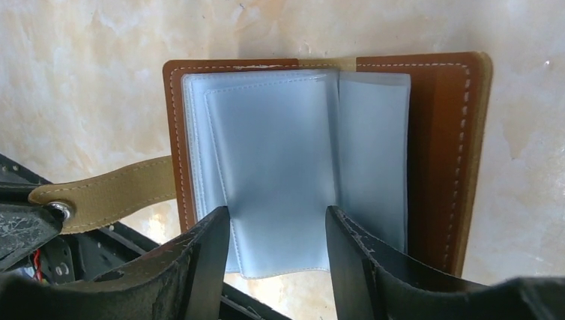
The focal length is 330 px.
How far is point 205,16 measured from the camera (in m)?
0.174

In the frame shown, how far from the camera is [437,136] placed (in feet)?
0.404

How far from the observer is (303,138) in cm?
14.0

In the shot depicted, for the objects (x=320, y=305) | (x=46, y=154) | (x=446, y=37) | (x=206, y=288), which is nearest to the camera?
(x=206, y=288)

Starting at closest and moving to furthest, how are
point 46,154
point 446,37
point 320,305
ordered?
point 446,37
point 320,305
point 46,154

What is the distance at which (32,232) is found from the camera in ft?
0.377

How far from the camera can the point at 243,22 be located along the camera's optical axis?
0.536 feet

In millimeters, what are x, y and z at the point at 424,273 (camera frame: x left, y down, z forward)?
(-33, 26, 74)

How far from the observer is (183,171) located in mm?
143

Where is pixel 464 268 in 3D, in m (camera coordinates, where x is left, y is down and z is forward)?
(-0.079, 0.047, 0.137)

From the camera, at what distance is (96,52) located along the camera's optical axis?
230mm

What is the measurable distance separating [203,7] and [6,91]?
0.272 m

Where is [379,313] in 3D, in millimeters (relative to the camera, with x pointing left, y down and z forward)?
(-20, 32, 65)

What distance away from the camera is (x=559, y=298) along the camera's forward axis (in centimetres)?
3.1

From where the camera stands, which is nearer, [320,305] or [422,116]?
[422,116]

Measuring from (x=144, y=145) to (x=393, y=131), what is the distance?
0.177 m

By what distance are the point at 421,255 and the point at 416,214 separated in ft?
0.057

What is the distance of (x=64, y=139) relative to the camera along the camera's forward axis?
28.5 cm

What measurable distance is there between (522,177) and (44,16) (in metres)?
0.326

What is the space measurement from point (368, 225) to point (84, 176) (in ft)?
0.848

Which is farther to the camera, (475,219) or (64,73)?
(64,73)

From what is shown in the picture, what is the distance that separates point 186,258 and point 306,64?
0.103m

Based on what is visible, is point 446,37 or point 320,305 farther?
point 320,305
